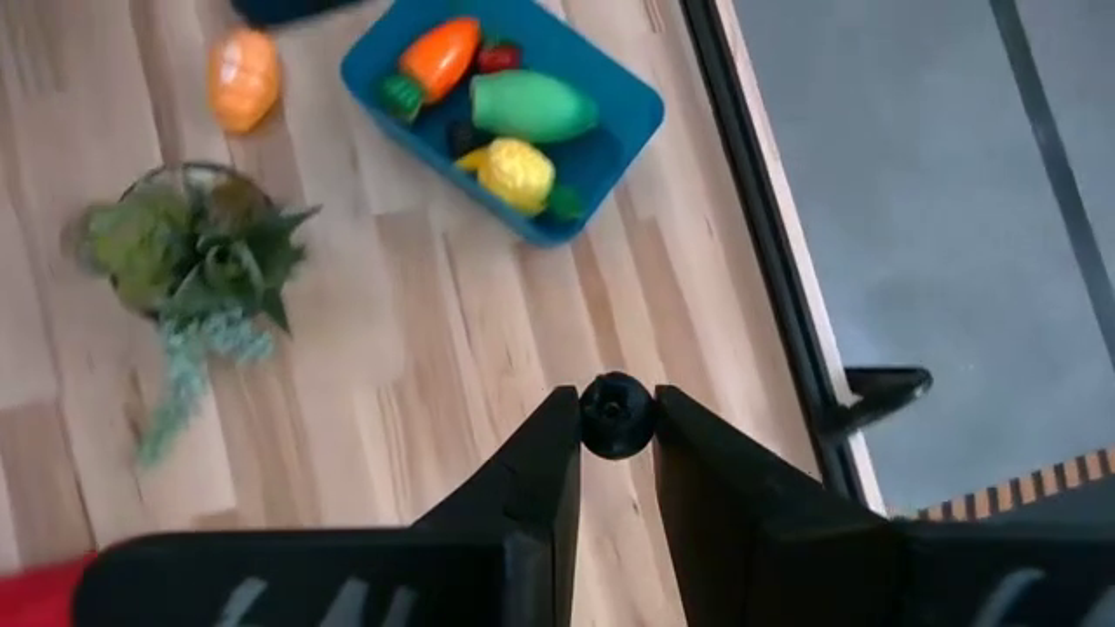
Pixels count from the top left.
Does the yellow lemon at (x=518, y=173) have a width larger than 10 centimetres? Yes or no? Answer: No.
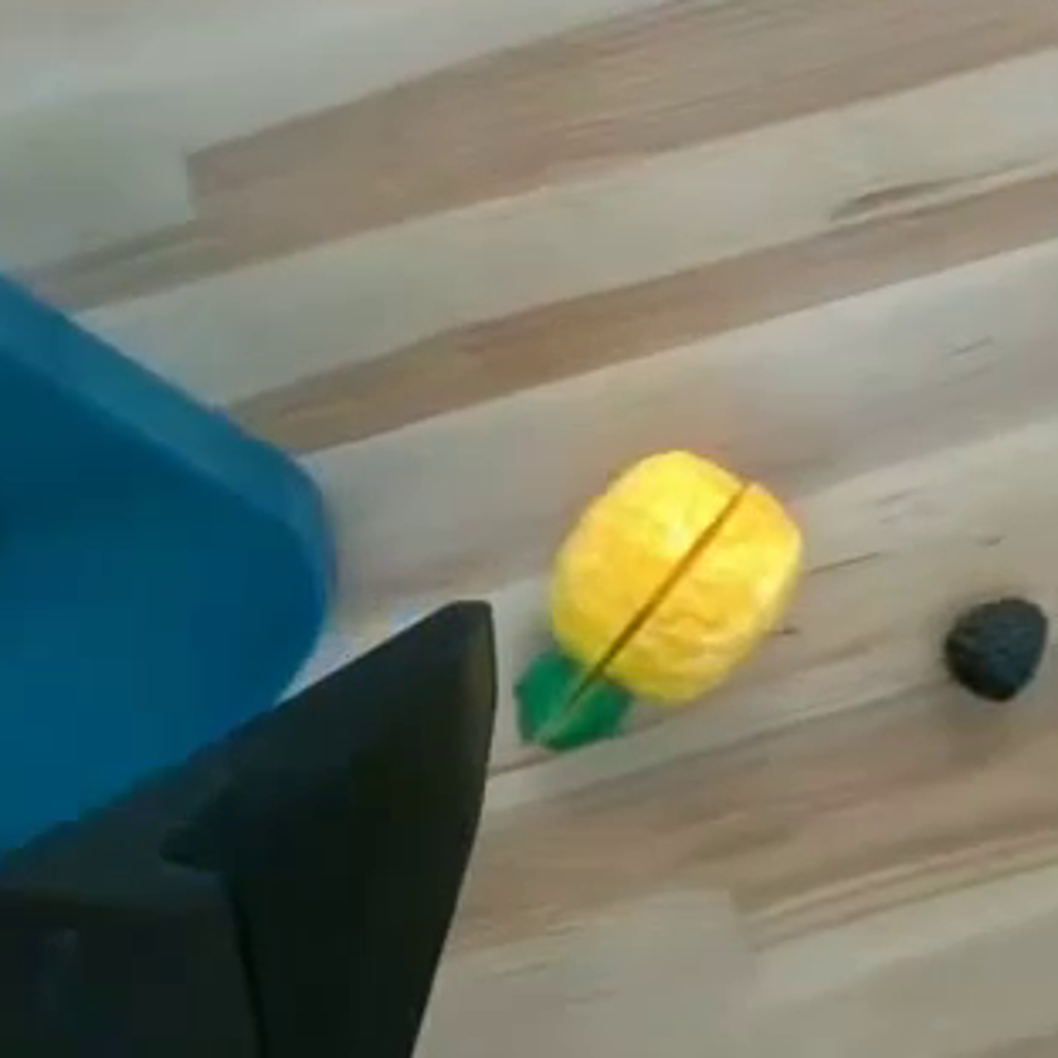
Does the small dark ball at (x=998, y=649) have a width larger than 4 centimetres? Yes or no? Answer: No.
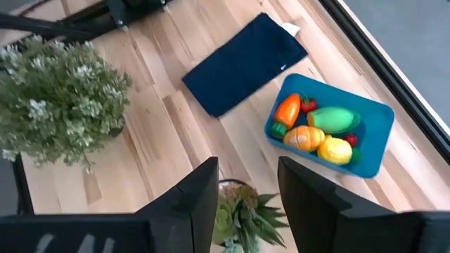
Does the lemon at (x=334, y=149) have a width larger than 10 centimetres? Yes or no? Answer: No.
